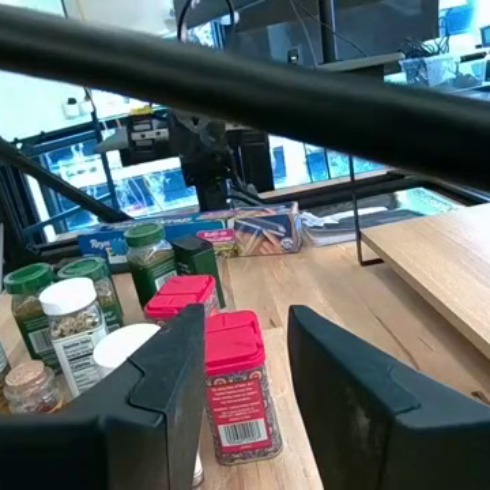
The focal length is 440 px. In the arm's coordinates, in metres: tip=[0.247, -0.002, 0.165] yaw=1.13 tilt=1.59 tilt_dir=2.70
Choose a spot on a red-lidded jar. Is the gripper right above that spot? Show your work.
Red-lidded jar: pixel (238, 388)
Where the gripper would land: below the image
Error right in the image ≈ -0.013 m
Error up in the image ≈ 0.132 m
Image right, in the arm's axes = (cos(yaw), sin(yaw)) = (cos(1.13), sin(1.13)) = (0.427, 0.904)
Image up, in the arm's axes = (-sin(yaw), cos(yaw)) = (-0.904, 0.427)
Move = error right · image right + error up · image up = -0.013 · (0.427, 0.904) + 0.132 · (-0.904, 0.427) = (-0.125, 0.045) m
New position = tip + move = (0.247, -0.002) + (-0.125, 0.045) = (0.122, 0.043) m
Length of the move = √((-0.125)² + 0.045²) = 0.133 m
Lined up (within 0.02 m)? 0.133 ≥ 0.02, so no
